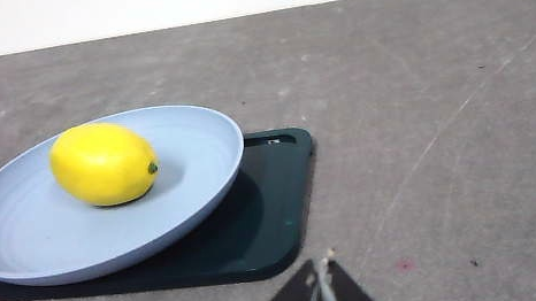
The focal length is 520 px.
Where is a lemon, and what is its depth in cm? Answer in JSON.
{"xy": [101, 162], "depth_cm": 33.9}
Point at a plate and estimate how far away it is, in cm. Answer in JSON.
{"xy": [23, 231], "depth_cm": 36.2}
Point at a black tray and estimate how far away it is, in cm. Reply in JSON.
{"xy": [247, 240], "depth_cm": 32.3}
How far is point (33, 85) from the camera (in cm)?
64.4
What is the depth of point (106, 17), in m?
0.76
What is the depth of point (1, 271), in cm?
31.4
